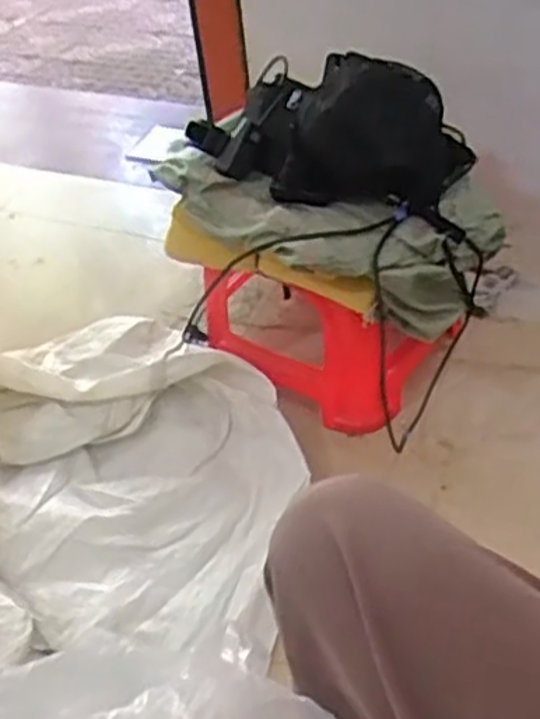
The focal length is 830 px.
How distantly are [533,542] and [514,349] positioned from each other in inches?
14.22

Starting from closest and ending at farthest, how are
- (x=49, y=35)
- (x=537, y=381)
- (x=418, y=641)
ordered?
1. (x=418, y=641)
2. (x=537, y=381)
3. (x=49, y=35)

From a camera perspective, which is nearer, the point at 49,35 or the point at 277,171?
the point at 277,171

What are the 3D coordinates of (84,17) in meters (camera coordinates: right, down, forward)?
(-0.481, -0.891, 2.259)

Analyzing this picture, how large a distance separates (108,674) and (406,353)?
27.47 inches

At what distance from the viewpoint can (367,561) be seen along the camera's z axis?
426 millimetres

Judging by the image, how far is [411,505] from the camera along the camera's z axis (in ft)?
1.45

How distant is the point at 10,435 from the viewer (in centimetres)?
110.5

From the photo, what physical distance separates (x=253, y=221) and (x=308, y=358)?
0.32 meters

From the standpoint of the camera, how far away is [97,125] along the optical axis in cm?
177.8

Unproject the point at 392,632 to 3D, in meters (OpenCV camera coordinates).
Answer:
(0.062, 0.139, 0.416)

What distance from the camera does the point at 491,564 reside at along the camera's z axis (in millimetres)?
434

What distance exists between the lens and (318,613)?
438 mm

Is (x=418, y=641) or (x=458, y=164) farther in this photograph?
(x=458, y=164)

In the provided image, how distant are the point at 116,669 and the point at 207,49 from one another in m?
1.07

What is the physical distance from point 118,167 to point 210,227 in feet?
2.55

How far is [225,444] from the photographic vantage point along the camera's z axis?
1.10m

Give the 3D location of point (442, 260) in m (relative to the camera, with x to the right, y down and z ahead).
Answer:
(0.199, -0.113, 0.957)

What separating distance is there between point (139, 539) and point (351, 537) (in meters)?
0.61

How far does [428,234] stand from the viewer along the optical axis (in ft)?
3.08

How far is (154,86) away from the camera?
204.2cm

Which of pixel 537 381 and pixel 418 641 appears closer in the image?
pixel 418 641

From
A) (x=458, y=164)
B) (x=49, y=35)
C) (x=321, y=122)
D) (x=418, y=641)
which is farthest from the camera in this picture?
(x=49, y=35)
